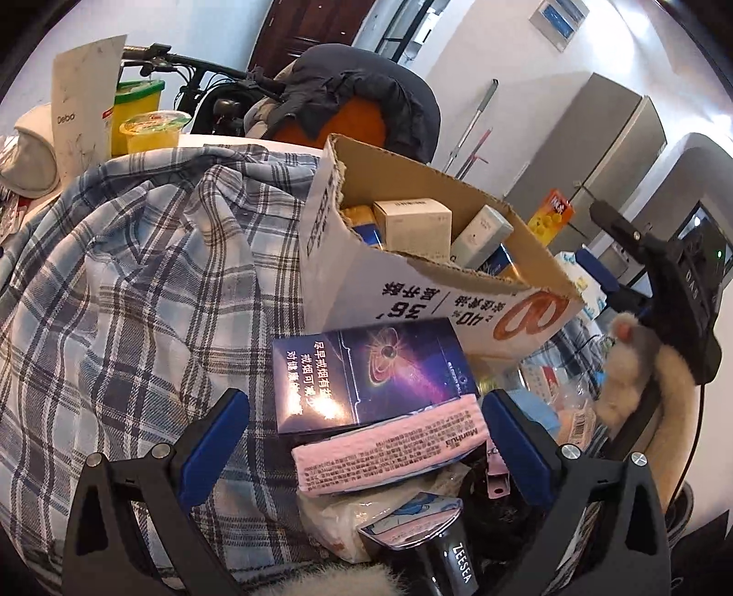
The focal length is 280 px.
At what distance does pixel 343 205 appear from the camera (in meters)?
0.23

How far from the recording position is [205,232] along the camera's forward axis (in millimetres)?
194

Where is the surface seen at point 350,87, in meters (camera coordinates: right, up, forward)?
(-0.034, 0.490, 0.479)

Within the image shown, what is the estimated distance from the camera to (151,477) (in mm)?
47

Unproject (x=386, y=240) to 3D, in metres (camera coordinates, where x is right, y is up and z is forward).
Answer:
(0.015, 0.051, 0.203)

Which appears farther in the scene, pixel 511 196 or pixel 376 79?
pixel 511 196

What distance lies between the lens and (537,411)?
14.3cm

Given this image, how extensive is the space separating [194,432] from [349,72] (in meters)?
0.69

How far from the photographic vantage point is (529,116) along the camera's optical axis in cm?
120.5

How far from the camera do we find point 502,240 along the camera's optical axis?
0.816ft

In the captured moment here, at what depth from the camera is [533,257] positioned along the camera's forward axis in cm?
23.9

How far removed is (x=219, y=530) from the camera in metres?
0.09

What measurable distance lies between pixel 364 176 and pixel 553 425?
0.740 ft

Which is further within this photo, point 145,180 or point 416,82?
point 416,82

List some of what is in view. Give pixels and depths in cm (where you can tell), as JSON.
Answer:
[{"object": "big plaid shirt", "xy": [124, 284], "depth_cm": 12.1}, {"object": "fluffy toy", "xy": [637, 367]}, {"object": "pink pack", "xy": [390, 445], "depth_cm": 9.4}, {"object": "open cardboard box", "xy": [412, 294], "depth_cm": 13.4}, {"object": "dark blue carton", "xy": [367, 372], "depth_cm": 13.1}]

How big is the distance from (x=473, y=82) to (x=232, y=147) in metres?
1.44

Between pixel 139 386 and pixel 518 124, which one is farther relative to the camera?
pixel 518 124
